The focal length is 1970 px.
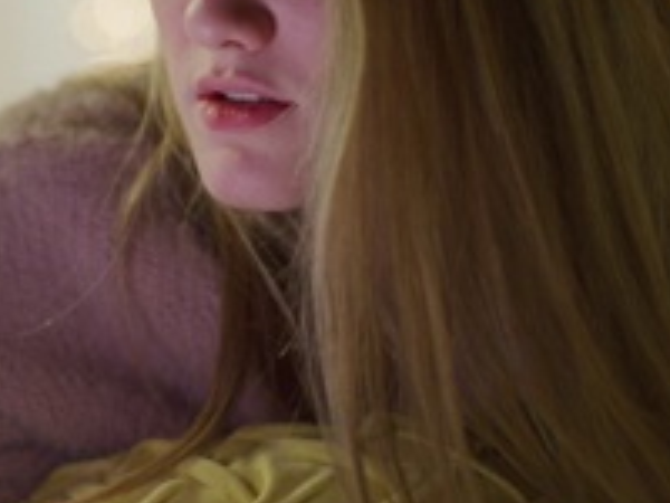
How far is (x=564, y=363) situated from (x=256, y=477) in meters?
0.17

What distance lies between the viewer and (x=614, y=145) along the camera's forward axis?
1.08m

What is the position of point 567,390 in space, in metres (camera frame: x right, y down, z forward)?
(0.12, 0.07, 1.06)

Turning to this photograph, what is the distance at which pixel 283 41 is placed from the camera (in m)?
1.07

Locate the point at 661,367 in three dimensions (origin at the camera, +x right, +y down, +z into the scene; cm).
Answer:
(17, 6, 106)

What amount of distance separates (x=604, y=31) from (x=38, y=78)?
179 cm

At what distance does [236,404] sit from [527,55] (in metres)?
0.28

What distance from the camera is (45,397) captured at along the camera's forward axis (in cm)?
116

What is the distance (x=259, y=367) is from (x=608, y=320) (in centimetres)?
23

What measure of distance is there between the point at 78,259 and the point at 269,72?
0.18 m

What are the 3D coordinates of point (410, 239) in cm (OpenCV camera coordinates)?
(4, -1, 105)

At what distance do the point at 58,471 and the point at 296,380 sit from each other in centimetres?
16

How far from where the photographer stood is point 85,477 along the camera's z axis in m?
1.12

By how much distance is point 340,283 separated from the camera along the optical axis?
1047mm

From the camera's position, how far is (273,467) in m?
1.04

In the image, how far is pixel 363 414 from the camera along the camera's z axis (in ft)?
3.44

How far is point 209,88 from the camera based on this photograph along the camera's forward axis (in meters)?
1.09

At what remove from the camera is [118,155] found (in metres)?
1.21
